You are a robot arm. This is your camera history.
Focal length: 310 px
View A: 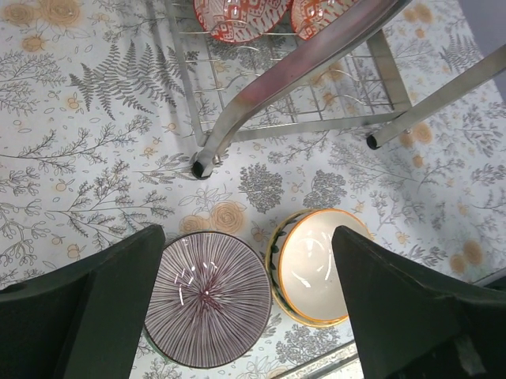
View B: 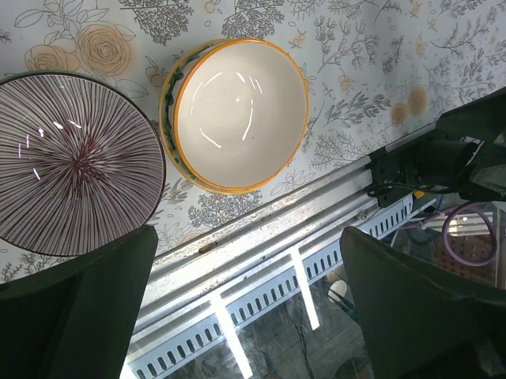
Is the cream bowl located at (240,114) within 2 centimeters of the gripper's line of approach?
no
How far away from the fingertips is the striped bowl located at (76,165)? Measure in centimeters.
15.4 centimeters
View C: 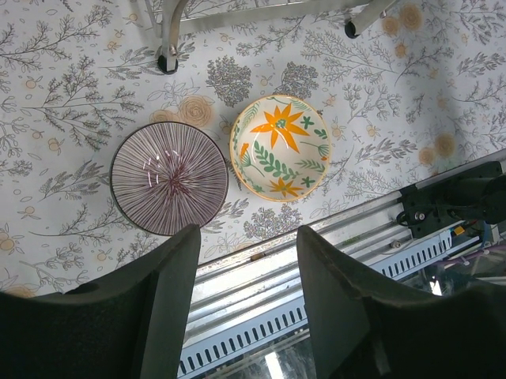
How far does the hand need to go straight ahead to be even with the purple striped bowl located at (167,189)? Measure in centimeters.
14.3 centimeters
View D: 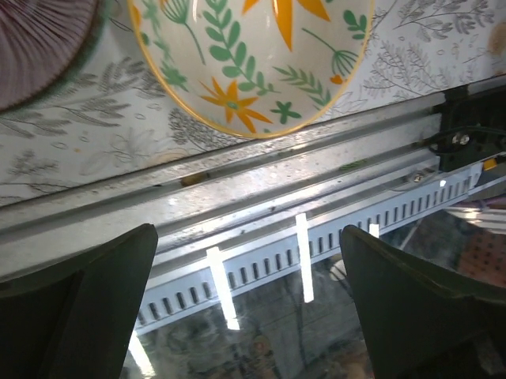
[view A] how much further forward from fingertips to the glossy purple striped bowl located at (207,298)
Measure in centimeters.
3.4 centimeters
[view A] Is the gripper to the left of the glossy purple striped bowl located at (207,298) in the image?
no
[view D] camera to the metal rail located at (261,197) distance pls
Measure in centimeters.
24.3 centimeters
